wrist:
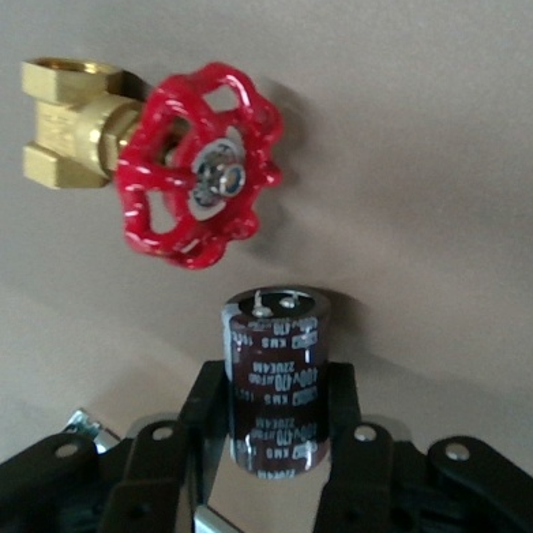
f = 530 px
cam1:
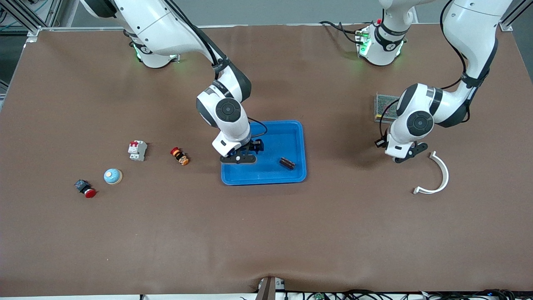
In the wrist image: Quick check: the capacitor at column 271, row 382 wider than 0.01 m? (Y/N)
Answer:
Y.
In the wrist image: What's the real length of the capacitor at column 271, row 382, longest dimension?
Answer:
0.052 m.
